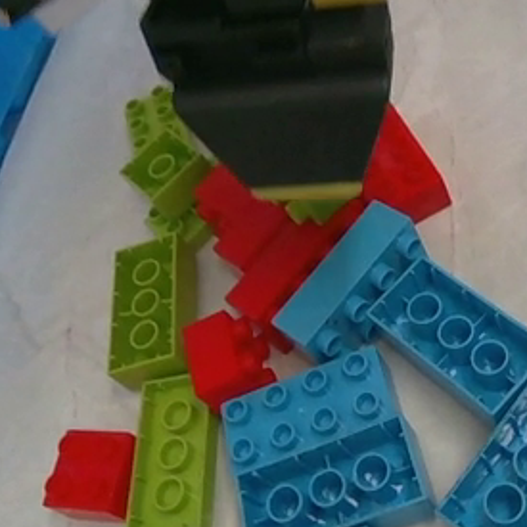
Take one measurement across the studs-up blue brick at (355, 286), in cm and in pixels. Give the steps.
Real size: about 6.3 cm
Opposite edges: (304, 349), (411, 221)
Size in pixels = sqrt((411 - 304)^2 + (349 - 221)^2) = 167 px
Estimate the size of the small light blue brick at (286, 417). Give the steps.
Real size: about 6.3 cm
Opposite edges: (227, 441), (388, 378)
Size in pixels = sqrt((388 - 227)^2 + (441 - 378)^2) = 173 px
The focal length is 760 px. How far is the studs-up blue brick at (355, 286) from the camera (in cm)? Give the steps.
Distance from the camera = focal length * real size / size in pixels = 760 * 6.3 / 167 = 28.7 cm
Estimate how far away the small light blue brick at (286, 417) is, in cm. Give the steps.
Distance from the camera = focal length * real size / size in pixels = 760 * 6.3 / 173 = 27.7 cm
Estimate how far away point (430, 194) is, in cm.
31.2
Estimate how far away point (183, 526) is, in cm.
27.7
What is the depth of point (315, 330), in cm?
27.5
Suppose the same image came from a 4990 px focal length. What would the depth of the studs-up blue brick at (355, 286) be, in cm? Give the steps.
Distance from the camera = focal length * real size / size in pixels = 4990 * 6.3 / 167 = 188.2 cm
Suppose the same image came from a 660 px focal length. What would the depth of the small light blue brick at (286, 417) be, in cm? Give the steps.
Distance from the camera = focal length * real size / size in pixels = 660 * 6.3 / 173 = 24.0 cm
